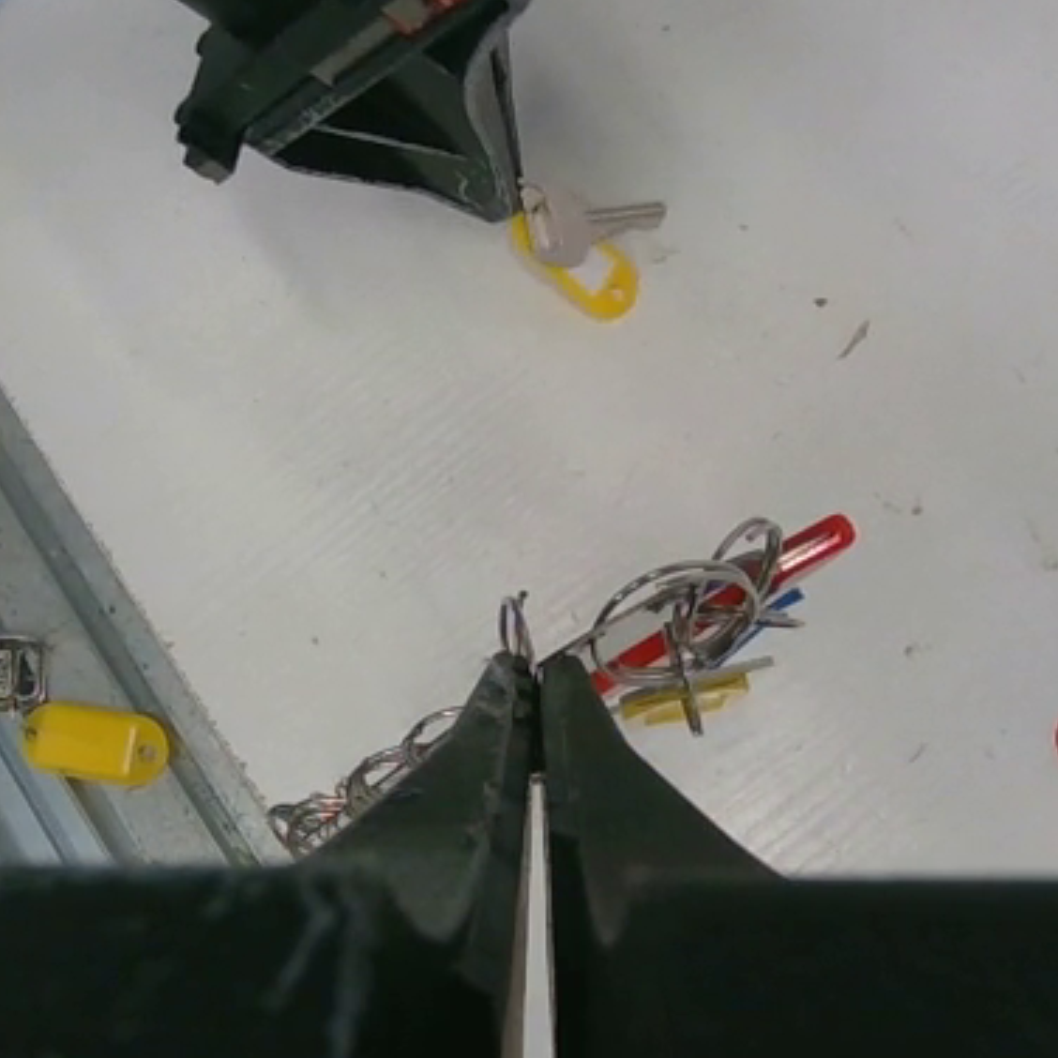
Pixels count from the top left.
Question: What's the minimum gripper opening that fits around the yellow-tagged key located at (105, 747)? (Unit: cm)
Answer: 2.3cm.

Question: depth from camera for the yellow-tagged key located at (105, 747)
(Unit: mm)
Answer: 338mm.

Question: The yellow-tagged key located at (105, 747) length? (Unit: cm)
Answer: 4.6cm.

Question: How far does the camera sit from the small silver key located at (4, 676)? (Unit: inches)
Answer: 13.7in.

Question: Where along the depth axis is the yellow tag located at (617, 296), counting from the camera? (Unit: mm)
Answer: 352mm.

